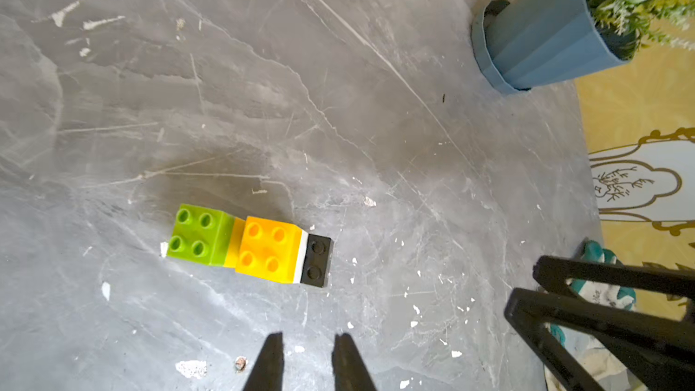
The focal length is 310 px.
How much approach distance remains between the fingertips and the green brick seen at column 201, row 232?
Roughly 0.093 m
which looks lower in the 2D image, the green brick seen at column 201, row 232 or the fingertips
The fingertips
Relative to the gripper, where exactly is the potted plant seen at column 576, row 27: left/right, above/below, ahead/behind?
Right: 0.300 m, up: 0.070 m and forward: 0.312 m
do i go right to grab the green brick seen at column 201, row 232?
No
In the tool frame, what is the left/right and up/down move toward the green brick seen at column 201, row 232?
Left: 0.063 m and down: 0.027 m
